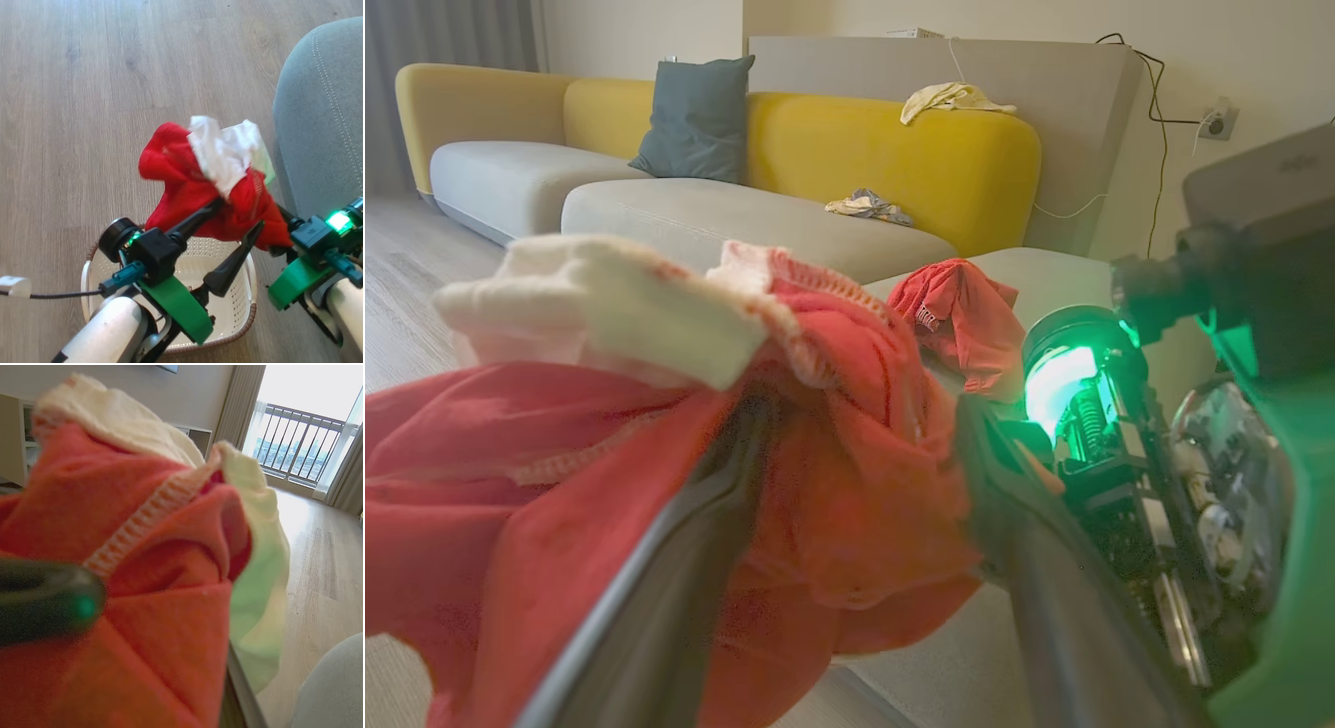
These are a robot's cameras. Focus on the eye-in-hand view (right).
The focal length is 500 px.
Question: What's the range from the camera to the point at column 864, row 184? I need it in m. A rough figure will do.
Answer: 1.52 m

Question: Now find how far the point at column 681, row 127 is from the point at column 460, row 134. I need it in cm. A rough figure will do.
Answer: 128 cm

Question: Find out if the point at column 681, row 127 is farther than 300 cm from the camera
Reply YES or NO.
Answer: NO

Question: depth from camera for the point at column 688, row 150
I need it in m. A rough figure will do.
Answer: 1.75 m

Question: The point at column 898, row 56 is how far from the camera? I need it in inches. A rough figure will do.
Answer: 64 in

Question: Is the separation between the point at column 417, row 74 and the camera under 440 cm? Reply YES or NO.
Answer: YES

